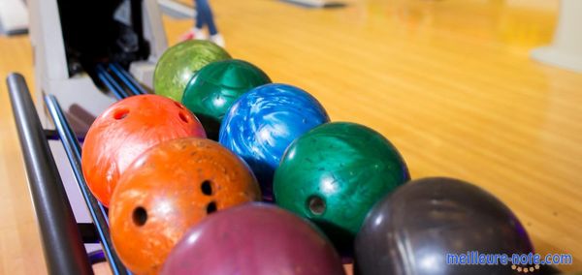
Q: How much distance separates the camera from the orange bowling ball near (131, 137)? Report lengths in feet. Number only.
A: 5
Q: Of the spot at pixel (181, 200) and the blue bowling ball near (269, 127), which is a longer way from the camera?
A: blue bowling ball near (269, 127)
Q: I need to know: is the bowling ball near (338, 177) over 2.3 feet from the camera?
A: yes
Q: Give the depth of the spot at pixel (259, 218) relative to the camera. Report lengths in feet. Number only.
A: 4
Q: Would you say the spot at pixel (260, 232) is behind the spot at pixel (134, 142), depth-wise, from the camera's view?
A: no
